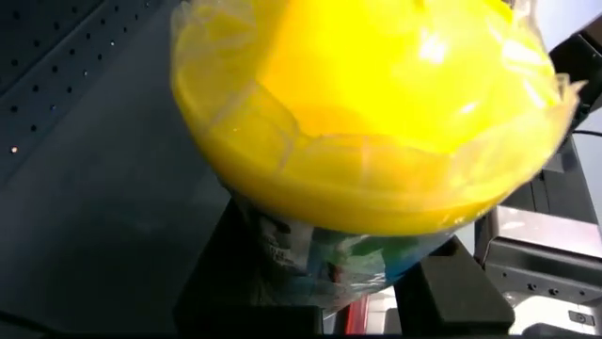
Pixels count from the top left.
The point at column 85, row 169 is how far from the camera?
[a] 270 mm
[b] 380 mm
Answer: a
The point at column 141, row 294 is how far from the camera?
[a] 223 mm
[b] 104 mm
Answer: a
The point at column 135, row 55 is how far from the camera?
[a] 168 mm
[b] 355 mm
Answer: b
